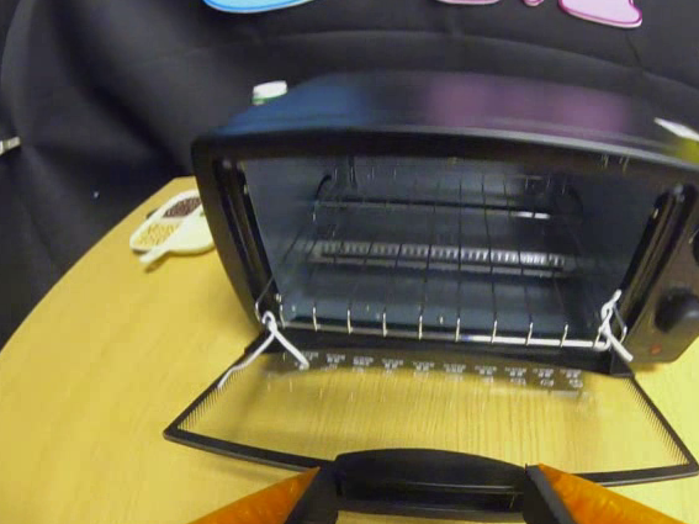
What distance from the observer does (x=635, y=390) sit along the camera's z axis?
9.05 inches

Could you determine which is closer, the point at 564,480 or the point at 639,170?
the point at 564,480

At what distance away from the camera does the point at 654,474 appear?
0.17 meters

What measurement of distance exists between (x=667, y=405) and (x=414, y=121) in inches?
11.17

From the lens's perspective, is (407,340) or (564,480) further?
(407,340)

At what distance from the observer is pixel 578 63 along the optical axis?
1.738 ft

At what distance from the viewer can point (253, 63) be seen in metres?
0.63

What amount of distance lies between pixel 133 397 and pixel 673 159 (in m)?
0.40

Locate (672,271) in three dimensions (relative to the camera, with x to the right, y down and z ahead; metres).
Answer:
(0.171, 0.000, 0.167)

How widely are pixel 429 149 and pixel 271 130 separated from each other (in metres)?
0.07

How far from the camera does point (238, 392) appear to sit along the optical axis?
278 mm

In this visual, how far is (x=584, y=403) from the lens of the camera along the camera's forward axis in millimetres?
230

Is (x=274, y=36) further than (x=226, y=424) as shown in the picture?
Yes

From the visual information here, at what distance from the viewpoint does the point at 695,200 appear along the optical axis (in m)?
0.14

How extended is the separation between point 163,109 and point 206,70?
0.398 feet

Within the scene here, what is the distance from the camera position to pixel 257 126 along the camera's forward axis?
0.619 ft

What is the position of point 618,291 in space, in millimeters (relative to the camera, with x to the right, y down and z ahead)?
(157, 16, 200)
